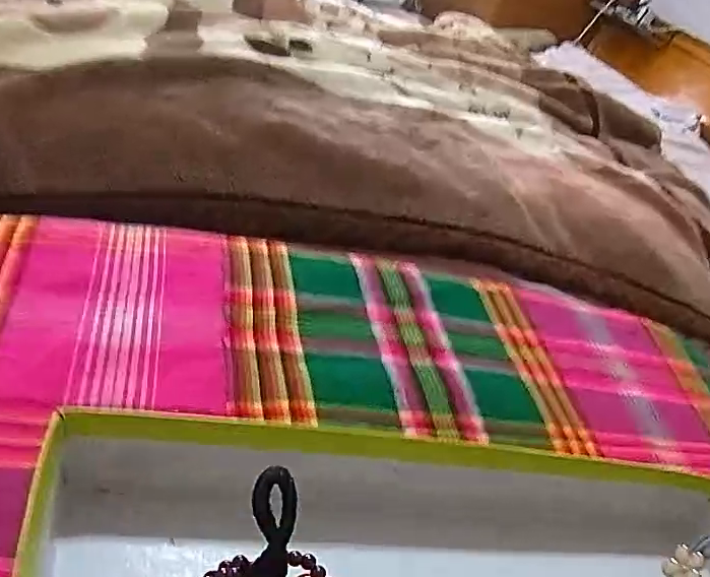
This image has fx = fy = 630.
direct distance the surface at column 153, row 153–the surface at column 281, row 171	126 mm
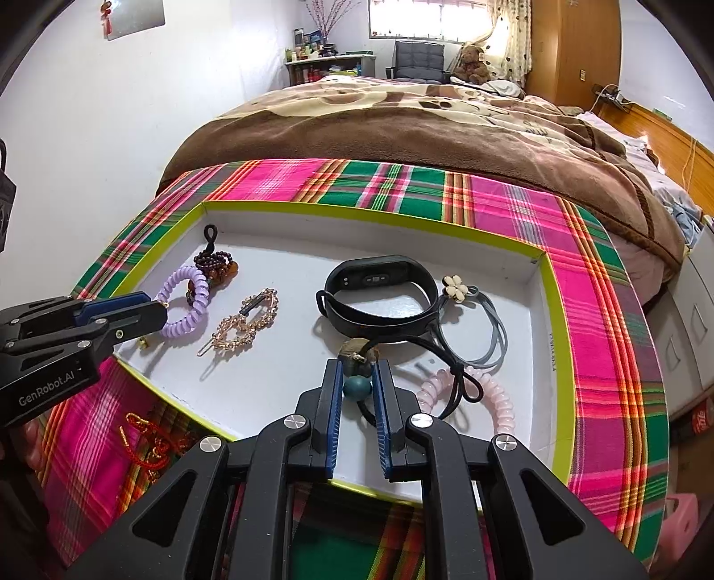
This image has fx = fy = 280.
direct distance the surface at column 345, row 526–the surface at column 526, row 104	1437 mm
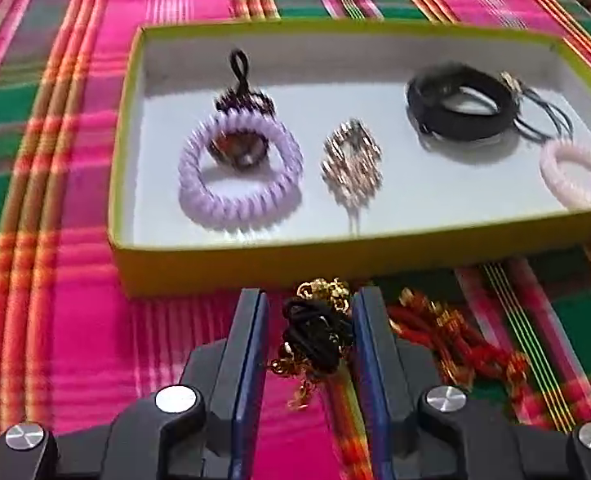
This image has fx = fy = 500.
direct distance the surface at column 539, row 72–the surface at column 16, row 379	353 mm
